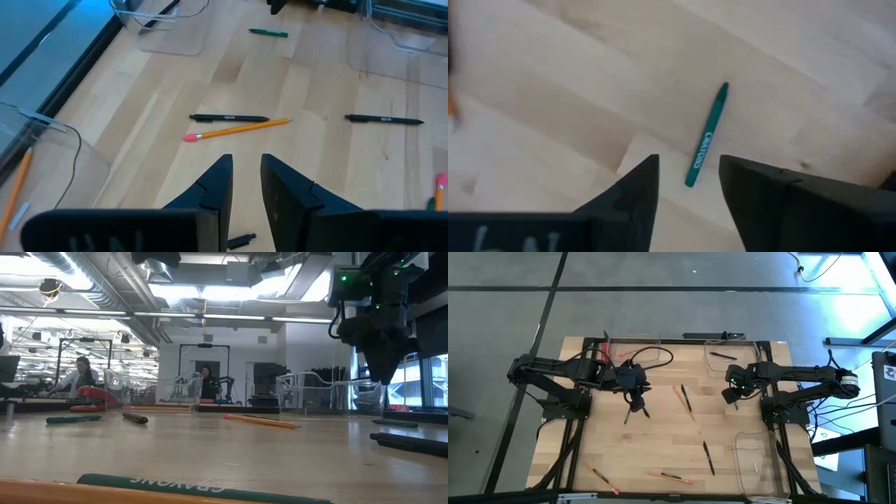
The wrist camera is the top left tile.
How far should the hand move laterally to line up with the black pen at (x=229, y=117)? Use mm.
left by 4
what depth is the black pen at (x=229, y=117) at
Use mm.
413
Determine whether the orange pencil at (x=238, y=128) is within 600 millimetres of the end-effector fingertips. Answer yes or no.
yes
